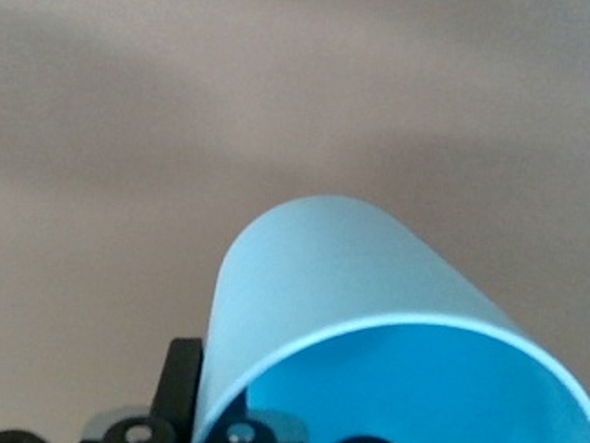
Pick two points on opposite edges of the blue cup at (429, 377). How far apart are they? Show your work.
Real size ≈ 6.6 cm
Edge pixels: (201, 382), (569, 374)
Size in pixels = √((569 − 201)² + (382 − 374)²) = 368 px
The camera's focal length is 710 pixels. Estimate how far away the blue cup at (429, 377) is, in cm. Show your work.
Depth = focal length × real size ÷ size in pixels = 710 × 6.6 ÷ 368 = 12.7 cm
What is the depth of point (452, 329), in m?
0.188
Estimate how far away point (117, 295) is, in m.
0.330
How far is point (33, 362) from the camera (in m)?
0.347
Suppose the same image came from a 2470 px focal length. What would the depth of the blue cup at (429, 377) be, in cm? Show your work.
Depth = focal length × real size ÷ size in pixels = 2470 × 6.6 ÷ 368 = 44.3 cm
